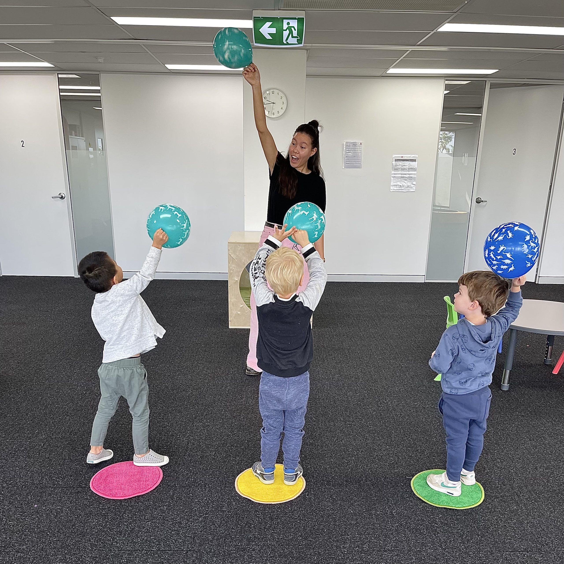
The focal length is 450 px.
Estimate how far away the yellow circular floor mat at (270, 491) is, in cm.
207.2
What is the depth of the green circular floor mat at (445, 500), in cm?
204.9
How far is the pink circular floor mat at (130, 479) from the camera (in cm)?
212.1
